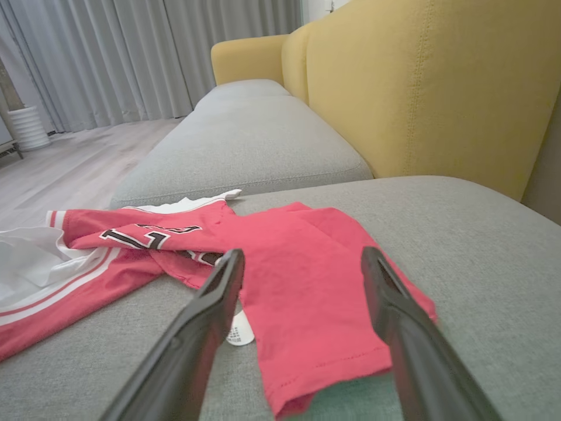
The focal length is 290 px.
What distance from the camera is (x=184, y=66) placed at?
10.713ft

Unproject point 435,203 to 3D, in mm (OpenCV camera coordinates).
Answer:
(190, -9, 343)

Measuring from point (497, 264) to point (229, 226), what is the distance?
0.777 ft

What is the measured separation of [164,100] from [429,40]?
3.428 m

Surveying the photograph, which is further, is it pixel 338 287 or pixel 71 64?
pixel 71 64

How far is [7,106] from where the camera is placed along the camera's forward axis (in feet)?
8.656

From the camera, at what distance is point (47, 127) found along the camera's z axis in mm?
3320

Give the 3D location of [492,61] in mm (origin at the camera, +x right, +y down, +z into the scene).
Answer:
(342, -242, 453)

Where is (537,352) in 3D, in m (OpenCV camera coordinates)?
(0.161, 0.089, 0.159)

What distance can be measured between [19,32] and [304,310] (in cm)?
425.0

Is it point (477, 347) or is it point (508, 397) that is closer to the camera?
point (508, 397)

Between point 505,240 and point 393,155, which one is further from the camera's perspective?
point 393,155

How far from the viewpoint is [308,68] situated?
140.3cm

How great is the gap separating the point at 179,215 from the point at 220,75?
2.569 m

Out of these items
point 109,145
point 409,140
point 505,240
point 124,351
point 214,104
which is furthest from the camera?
point 109,145

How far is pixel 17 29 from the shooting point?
2989 mm

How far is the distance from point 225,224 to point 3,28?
13.553ft

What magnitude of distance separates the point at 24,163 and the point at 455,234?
121.21 inches

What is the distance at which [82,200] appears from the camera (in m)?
1.506

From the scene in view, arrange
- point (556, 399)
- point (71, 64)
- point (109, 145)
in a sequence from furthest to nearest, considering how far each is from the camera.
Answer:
point (71, 64), point (109, 145), point (556, 399)

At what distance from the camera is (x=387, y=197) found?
366mm

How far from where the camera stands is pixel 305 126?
32.82 inches

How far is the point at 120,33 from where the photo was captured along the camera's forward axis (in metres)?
3.104
